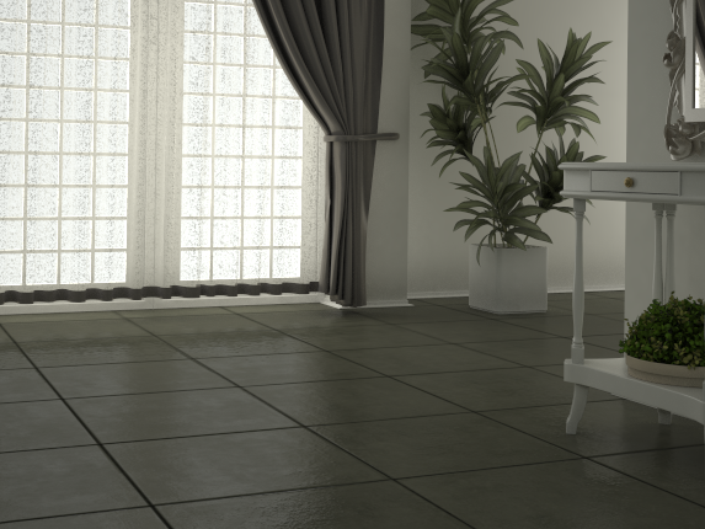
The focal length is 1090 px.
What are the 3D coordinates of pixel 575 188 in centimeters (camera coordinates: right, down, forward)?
(65, -22, 320)

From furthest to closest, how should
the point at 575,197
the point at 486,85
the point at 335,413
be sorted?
the point at 486,85 > the point at 335,413 > the point at 575,197

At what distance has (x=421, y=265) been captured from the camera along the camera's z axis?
6569 millimetres

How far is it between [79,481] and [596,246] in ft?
16.3

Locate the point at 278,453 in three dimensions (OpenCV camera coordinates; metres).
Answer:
(-0.20, 0.51, 3.01)

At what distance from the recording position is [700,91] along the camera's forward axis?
3361 millimetres

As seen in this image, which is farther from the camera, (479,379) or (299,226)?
(299,226)

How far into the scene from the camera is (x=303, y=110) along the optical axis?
19.0ft

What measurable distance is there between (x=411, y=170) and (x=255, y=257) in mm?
1282

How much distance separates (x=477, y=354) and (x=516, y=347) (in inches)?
11.0

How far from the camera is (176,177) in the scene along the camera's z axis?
5.58 meters

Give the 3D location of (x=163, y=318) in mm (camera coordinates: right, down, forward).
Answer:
(-961, 268, 5536)

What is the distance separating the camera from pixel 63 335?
16.2 feet

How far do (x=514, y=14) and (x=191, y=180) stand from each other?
8.06 feet

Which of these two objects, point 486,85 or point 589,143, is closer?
point 486,85

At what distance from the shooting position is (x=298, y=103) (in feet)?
19.1

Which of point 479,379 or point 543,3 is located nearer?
point 479,379

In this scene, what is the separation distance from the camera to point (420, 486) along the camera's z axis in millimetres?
2737

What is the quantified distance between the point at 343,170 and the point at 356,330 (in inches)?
34.7

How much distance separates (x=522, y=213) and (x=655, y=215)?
2398mm

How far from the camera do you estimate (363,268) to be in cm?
587

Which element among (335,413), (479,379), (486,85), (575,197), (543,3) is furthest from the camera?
(543,3)

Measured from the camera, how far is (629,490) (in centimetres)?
275
